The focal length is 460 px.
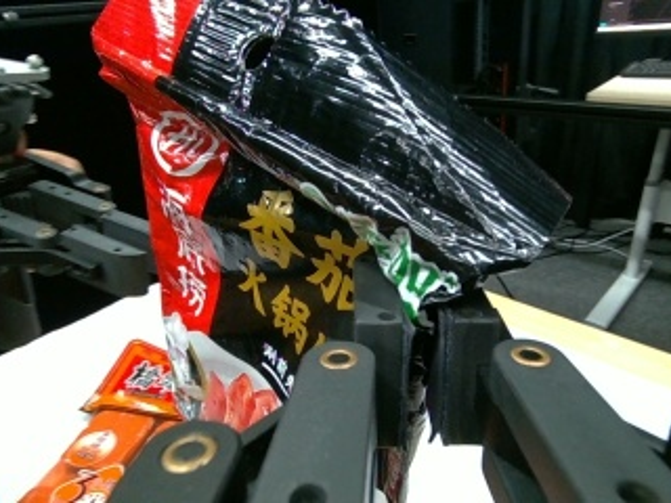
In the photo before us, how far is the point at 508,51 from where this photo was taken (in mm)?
1802

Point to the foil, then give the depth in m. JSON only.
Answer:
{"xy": [342, 210], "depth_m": 0.094}

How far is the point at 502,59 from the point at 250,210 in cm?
200.0

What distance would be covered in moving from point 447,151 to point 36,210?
0.770ft

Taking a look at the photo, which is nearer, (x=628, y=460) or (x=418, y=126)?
(x=628, y=460)

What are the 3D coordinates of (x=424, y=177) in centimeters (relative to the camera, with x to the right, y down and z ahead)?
(1.8, -1.5, 8.9)

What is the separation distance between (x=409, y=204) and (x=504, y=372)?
3.7 centimetres

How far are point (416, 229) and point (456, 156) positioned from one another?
0.02 meters

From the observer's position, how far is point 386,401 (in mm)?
78

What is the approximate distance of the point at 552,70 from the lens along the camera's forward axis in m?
1.77

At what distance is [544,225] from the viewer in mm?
84

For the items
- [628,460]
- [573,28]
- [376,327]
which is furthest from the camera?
[573,28]

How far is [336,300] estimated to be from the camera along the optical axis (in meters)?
0.12

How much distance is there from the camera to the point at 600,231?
6.232 feet

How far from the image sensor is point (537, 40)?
5.742 ft

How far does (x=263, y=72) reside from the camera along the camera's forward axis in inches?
4.19

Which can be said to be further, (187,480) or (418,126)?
(418,126)

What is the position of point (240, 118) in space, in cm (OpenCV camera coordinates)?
(-2.1, -3.0, 10.4)
